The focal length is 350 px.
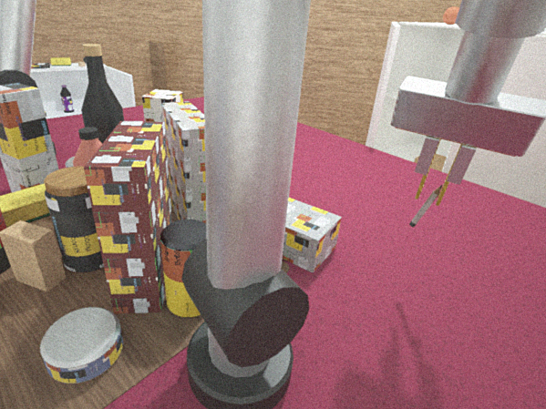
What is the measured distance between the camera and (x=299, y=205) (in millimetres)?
631

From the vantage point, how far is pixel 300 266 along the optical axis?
583 mm

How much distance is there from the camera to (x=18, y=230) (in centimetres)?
46.6

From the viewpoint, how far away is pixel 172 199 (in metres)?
0.70

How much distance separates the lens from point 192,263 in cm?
35.2

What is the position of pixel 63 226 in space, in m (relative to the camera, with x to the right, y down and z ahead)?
(-0.298, 0.032, 0.479)

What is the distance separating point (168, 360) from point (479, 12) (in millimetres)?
475

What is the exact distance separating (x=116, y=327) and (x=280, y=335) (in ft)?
0.67

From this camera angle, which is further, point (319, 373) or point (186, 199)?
point (186, 199)

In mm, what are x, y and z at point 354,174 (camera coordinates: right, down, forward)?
(210, -78, 931)

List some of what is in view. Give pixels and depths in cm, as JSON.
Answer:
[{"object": "can", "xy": [82, 344], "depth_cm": 38.2}, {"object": "box", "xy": [185, 158], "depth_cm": 54.2}]

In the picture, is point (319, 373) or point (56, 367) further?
point (319, 373)

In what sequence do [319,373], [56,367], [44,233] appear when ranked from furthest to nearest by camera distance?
[44,233] > [319,373] > [56,367]

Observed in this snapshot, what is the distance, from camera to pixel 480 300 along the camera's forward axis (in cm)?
55.7

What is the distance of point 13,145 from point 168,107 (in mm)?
306

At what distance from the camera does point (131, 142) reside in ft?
1.40

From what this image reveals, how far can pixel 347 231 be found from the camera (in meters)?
0.69

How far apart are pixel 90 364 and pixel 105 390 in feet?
0.11
